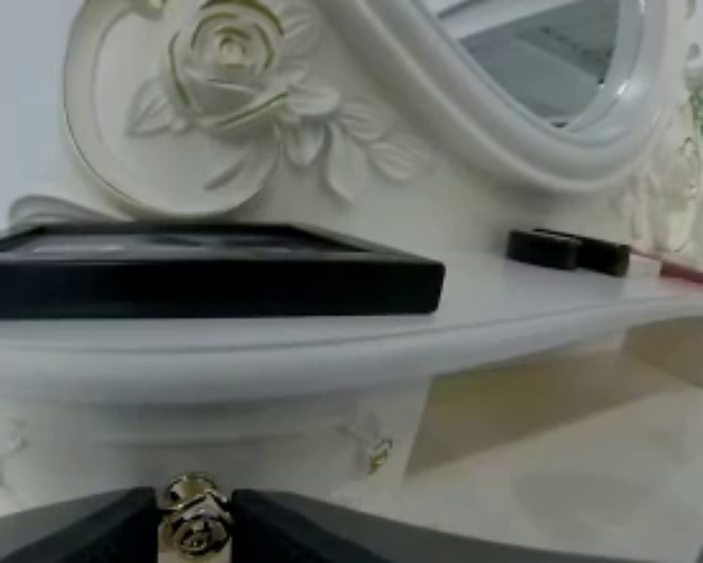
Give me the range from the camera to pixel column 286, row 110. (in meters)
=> 0.200 meters
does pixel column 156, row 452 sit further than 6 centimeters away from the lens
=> Yes
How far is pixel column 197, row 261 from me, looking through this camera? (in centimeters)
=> 8.6 centimeters
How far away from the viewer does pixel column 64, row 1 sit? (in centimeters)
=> 15.2 centimeters
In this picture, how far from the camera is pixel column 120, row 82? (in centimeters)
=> 15.3 centimeters
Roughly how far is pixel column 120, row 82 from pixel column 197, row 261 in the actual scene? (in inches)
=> 5.3 inches
